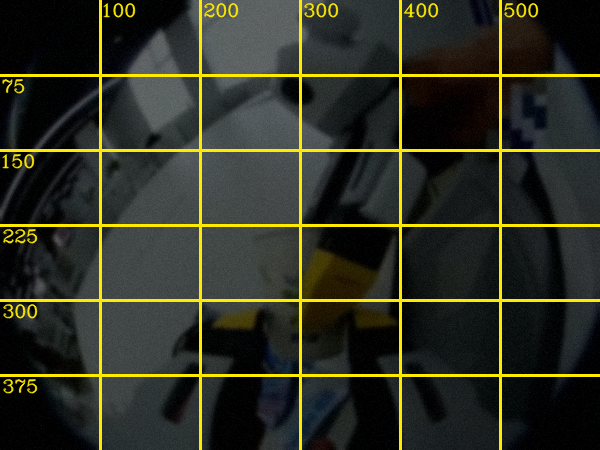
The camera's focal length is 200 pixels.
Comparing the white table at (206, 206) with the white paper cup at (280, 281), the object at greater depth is the white table.
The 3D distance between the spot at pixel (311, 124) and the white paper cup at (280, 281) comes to 105 millimeters.
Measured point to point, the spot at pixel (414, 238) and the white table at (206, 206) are 436 millimeters apart.
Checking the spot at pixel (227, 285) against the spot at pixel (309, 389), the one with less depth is the spot at pixel (309, 389).
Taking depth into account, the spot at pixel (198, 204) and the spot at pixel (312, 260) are 464 millimeters apart.
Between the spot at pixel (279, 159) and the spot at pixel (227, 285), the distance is 334 millimeters.
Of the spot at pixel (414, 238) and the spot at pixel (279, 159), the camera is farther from the spot at pixel (279, 159).
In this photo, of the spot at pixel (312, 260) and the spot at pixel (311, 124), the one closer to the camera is the spot at pixel (312, 260).
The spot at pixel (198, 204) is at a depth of 454 millimeters.
